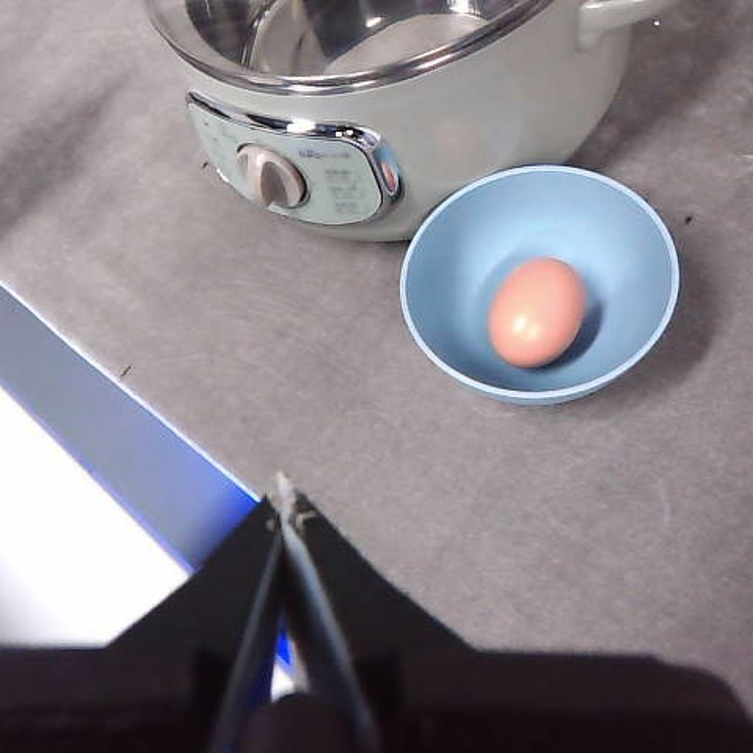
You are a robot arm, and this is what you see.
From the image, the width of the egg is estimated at 0.042m.
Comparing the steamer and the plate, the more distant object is the plate.
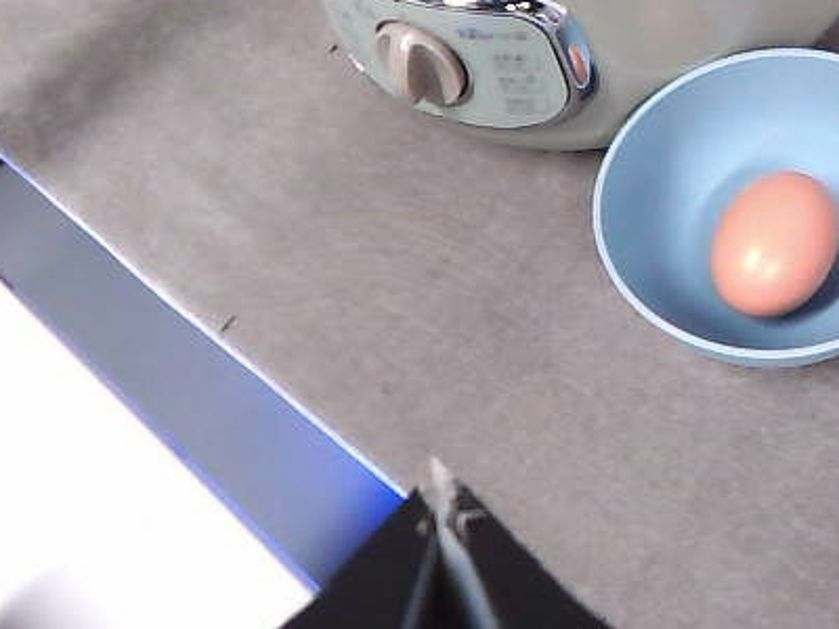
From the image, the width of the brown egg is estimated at 0.041m.
